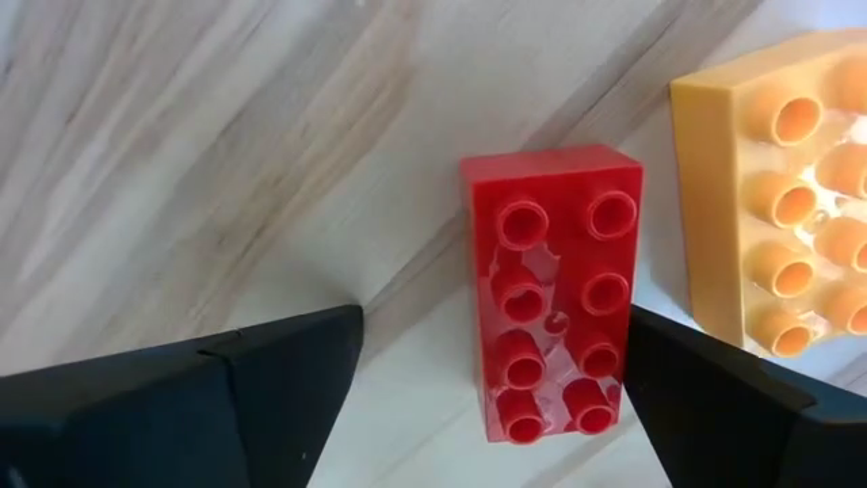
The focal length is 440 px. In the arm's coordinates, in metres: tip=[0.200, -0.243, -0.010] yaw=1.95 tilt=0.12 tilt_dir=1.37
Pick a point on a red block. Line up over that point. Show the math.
Red block: pixel (556, 293)
Spot straight below the gripper: (478, 324)
Offset right in the picture ≈ 0.013 m
Offset up in the picture ≈ 0.016 m
Picture right, in the arm's axes = (cos(yaw), sin(yaw)) = (cos(1.95), sin(1.95)) = (-0.370, 0.929)
Picture up, in the arm's axes = (-sin(yaw), cos(yaw)) = (-0.929, -0.370)
Move = offset right * picture right + offset up * picture up = 0.013 * (-0.370, 0.929) + 0.016 * (-0.929, -0.370) = (-0.020, 0.006) m
Target = tip + move = (0.200, -0.243) + (-0.020, 0.006) = (0.180, -0.237) m
Distance to move = sqrt((-0.020)^2 + 0.006^2) = 0.021 m
Lined up to begin with (within 0.02 m)? 0.021 >= 0.02, so no
